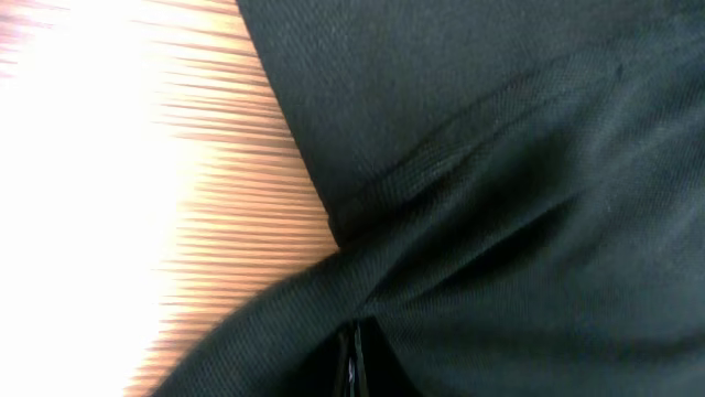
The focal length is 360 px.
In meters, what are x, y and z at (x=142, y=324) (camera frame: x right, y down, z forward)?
(-0.051, 0.030, 0.086)

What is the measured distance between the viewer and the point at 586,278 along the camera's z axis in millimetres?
118

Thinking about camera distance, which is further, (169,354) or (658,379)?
(658,379)

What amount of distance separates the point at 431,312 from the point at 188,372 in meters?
0.066

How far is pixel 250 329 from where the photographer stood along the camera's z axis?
0.293 ft

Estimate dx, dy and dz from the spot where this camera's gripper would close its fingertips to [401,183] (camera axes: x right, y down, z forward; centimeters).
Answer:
(1.4, -3.8, 0.0)

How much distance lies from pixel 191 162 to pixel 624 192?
133 millimetres

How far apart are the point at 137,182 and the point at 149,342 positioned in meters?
0.039

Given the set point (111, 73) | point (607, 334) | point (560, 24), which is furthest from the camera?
point (607, 334)

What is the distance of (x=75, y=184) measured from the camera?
0.078m

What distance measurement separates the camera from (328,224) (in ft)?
0.314

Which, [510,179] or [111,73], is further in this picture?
[510,179]

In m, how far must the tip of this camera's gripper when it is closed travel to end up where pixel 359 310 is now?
0.005

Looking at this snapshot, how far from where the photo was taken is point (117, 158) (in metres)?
0.080

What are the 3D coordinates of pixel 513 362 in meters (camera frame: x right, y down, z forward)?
(0.052, 0.053, 0.116)

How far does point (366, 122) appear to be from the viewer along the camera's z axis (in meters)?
0.093

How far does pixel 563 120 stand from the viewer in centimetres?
10.6

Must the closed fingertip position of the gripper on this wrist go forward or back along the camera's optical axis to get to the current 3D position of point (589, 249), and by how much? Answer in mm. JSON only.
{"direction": "forward", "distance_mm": 21}

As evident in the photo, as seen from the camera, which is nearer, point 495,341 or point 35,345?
point 35,345

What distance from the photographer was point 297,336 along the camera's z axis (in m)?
0.090

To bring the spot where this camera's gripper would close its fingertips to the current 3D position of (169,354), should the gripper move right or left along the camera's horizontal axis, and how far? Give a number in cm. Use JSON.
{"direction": "left", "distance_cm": 4.5}

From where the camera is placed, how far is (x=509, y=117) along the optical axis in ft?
0.332

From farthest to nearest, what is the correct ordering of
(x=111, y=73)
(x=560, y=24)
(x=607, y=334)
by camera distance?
(x=607, y=334) → (x=560, y=24) → (x=111, y=73)

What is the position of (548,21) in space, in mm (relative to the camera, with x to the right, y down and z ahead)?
(56, -51, 102)

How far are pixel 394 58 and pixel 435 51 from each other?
0.012m

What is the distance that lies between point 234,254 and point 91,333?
3.7cm

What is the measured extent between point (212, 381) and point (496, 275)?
0.275 ft
